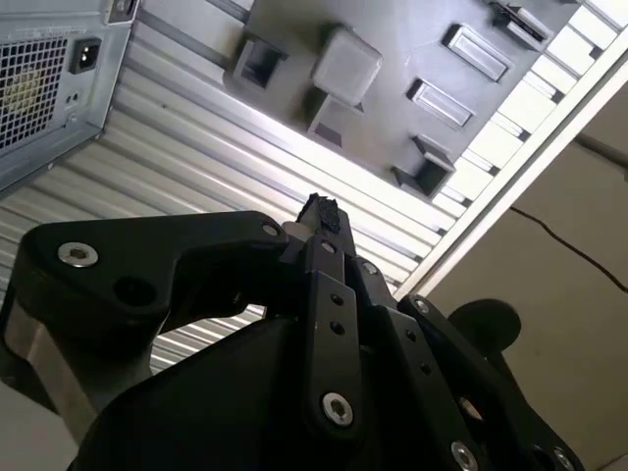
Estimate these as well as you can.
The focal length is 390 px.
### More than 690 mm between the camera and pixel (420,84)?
no

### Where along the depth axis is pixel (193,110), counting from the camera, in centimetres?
Around 34.2 cm.

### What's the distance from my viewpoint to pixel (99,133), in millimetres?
Depth: 338 mm.

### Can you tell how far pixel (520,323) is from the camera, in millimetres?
1551 mm or so.

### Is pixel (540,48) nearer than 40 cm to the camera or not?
yes

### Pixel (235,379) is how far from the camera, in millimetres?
Around 68 mm.

